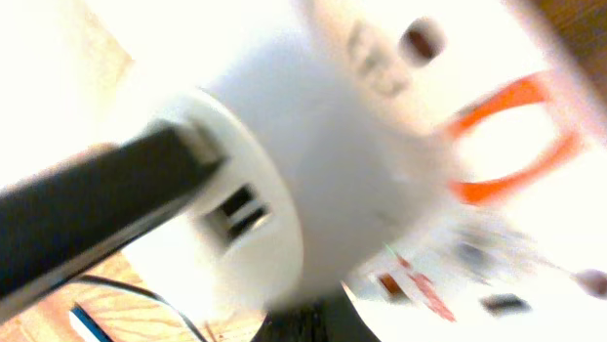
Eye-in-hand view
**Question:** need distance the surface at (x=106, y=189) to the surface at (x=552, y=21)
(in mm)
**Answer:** About 82 millimetres apart.

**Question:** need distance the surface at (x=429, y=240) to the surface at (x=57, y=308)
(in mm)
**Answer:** About 578 millimetres apart.

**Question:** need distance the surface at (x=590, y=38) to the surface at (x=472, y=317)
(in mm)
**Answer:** About 61 millimetres apart.

